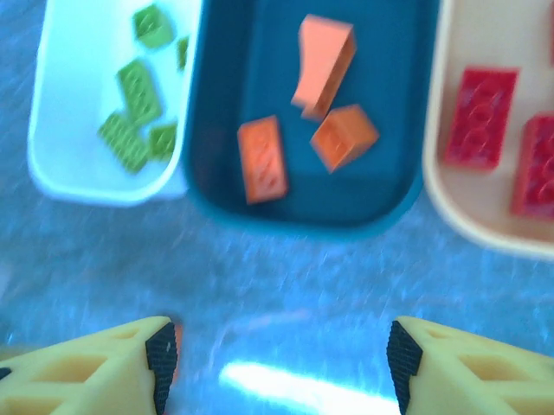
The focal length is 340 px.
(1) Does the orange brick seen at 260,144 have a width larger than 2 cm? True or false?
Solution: true
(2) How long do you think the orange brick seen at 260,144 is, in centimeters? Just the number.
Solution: 6.8
